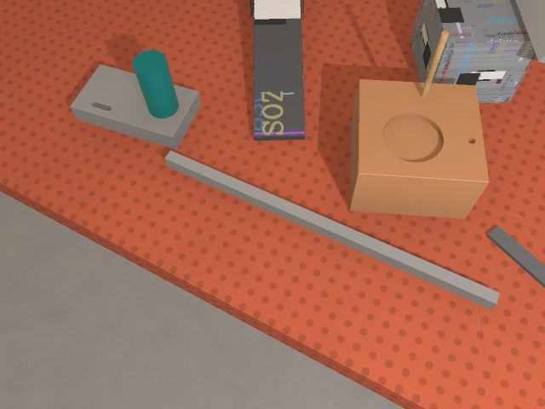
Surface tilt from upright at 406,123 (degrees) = 90
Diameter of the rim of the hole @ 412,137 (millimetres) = 41
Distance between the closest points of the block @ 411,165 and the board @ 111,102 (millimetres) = 125
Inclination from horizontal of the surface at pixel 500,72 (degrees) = 90
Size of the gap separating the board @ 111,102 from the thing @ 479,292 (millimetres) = 8
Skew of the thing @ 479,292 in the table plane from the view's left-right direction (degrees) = 27
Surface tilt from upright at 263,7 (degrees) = 79
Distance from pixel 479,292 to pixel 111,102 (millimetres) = 307
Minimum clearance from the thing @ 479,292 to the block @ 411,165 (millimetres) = 18
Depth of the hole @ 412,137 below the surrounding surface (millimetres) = 5
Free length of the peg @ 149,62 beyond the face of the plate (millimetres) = 48
